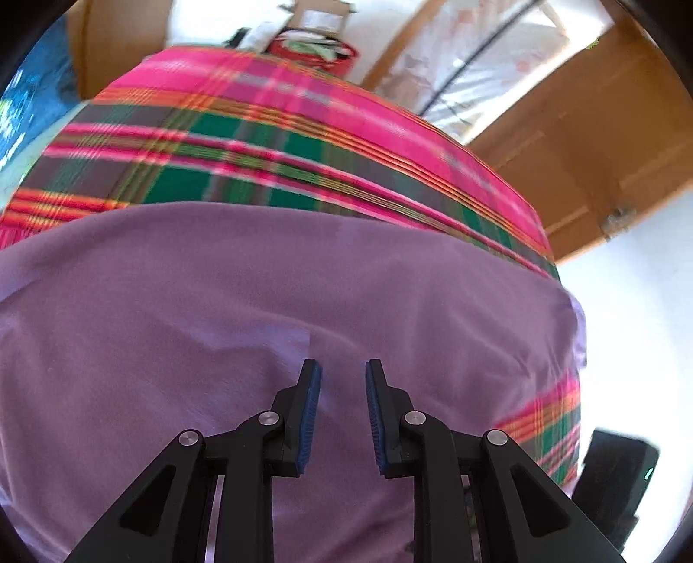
Depth reading at the point at 420,95?
About 115.5 cm
Say which is nearer to the lens: the point at 477,111 or the point at 209,374.
The point at 209,374
How far is the point at 564,327 from me, looking through this camera?
About 30.5 cm
Estimate the distance that separates the point at 477,111 and the point at 209,374.
About 183.1 cm
When you look at this picture and think about how far things are from the camera, which would you say is nearer, the point at 382,518 or the point at 452,113?
The point at 382,518
For this image, determine the depth of the point at 296,175.
About 18.6 cm
The point at 382,518 to the point at 296,175, how far?
About 24.1 cm
